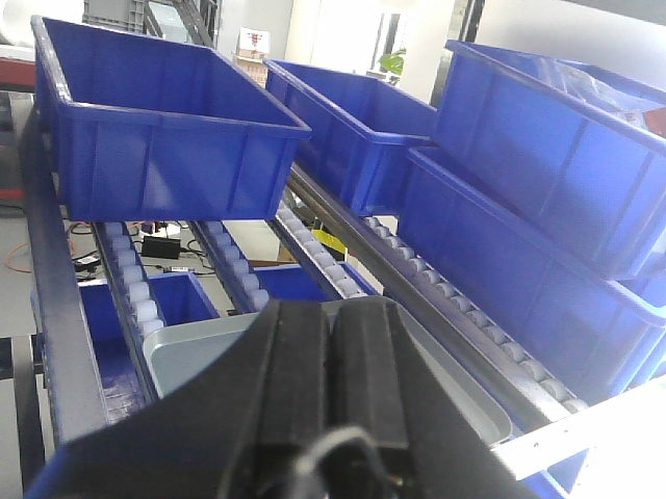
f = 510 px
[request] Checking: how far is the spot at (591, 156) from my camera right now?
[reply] Roughly 66 centimetres.
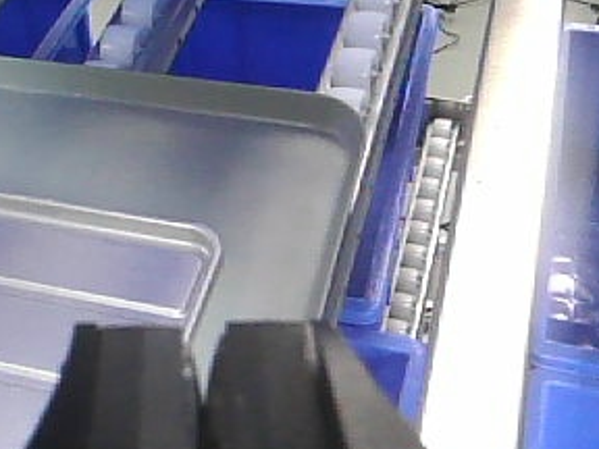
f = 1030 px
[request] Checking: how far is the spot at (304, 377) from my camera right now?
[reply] Roughly 11 centimetres.
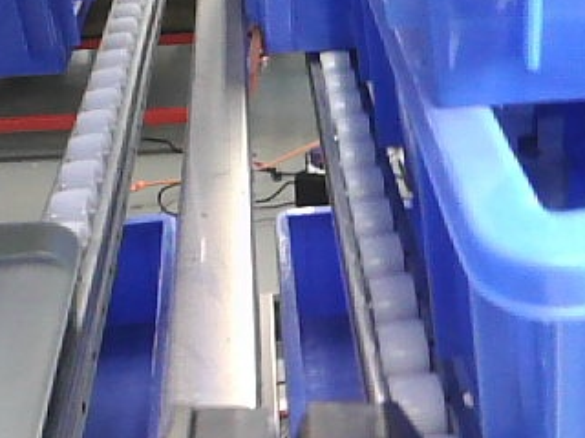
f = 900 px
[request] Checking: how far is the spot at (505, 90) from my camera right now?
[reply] Roughly 24 centimetres.
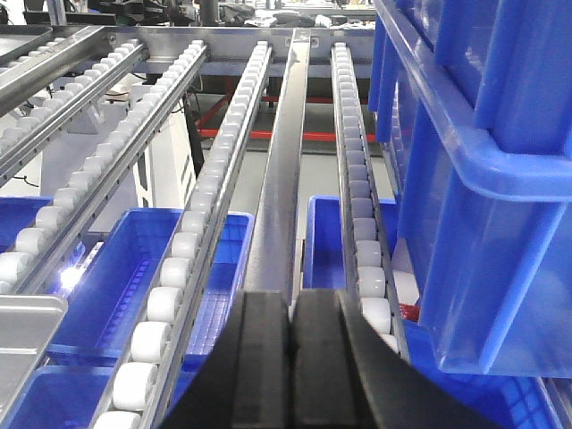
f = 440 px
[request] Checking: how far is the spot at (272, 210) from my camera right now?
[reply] Roughly 44 centimetres.
